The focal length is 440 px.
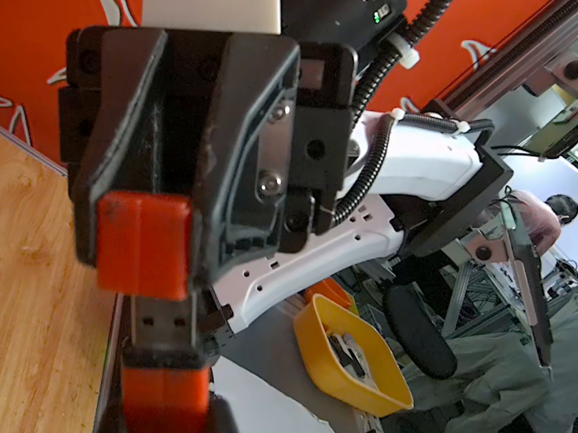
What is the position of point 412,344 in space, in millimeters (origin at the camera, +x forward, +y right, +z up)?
(1848, 415, -425)

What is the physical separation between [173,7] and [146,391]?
11.9cm

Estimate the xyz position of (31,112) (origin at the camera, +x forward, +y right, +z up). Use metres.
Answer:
(0.620, -0.404, 0.153)

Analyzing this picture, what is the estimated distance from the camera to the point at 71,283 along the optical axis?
0.51 m

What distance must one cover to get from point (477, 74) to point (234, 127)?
713 millimetres

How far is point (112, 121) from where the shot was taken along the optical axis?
0.10 meters

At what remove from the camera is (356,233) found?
0.48 m

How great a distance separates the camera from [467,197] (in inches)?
17.98

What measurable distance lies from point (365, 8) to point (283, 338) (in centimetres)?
66.9

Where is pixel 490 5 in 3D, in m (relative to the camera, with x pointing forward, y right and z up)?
(0.691, 0.268, 0.279)

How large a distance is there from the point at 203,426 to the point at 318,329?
0.76 metres

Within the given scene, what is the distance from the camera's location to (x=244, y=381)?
0.67 metres

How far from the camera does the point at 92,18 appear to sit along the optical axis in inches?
22.24

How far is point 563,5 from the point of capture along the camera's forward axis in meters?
0.70

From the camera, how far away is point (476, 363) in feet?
8.60

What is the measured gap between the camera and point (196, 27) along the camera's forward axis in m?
0.15

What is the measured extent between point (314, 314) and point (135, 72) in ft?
2.51
